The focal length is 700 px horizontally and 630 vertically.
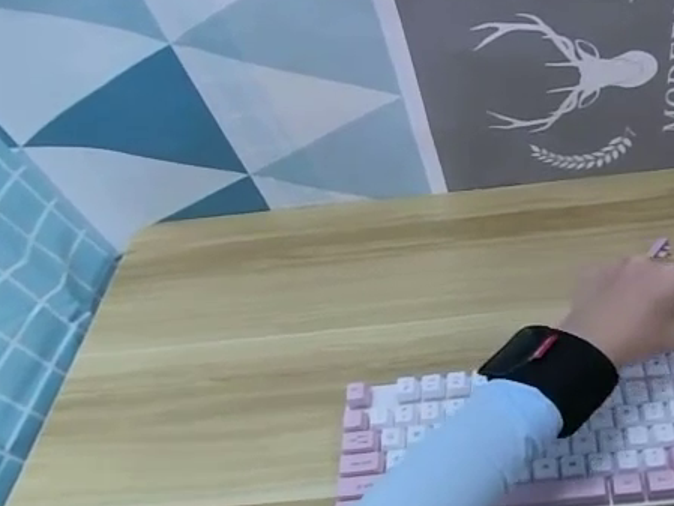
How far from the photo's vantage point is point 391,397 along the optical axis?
52.9 centimetres

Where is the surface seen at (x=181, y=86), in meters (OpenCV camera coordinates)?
(-0.125, -0.156, 0.688)

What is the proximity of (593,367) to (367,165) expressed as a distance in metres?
0.40

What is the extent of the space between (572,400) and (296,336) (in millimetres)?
305

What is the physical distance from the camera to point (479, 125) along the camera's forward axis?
66.3cm

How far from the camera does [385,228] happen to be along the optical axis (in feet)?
2.32

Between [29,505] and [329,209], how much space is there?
0.38m

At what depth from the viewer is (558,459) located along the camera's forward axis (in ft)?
1.46

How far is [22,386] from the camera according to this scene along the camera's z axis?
0.68 metres

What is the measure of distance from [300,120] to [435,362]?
0.28m

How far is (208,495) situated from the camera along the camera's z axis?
0.54 m

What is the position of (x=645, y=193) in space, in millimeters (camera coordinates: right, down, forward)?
(292, -69, 637)

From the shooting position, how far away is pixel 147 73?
682 millimetres

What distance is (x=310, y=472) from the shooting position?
1.717 ft

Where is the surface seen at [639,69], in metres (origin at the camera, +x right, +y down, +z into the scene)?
(0.256, -0.180, 0.579)

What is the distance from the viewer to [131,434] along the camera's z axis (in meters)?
0.61
